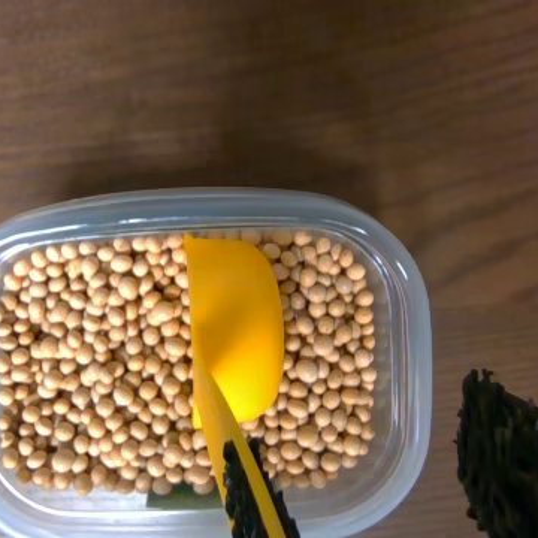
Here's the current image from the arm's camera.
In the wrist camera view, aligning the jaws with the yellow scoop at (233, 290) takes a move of 1.0 centimeters to the right and 0.2 centimeters up.
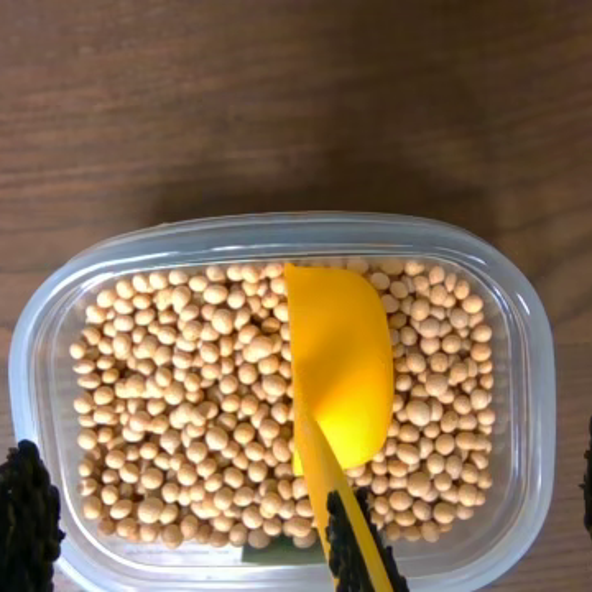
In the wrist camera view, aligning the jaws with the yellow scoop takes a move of 1.0 centimeters to the right and 0.2 centimeters up.
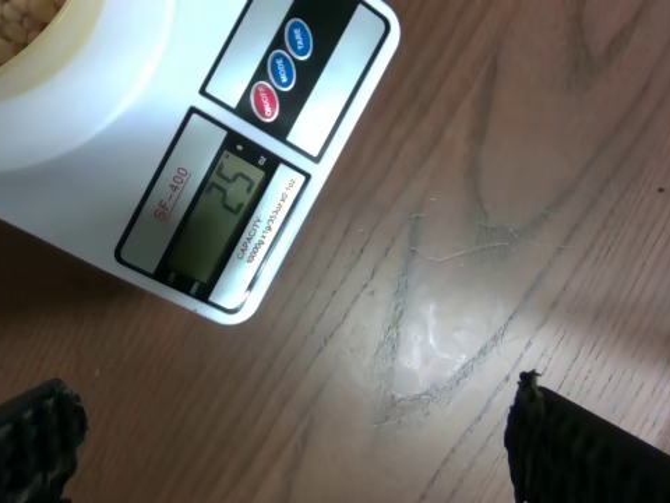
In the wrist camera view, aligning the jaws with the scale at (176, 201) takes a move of 4.8 centimeters to the left and 1.1 centimeters up.
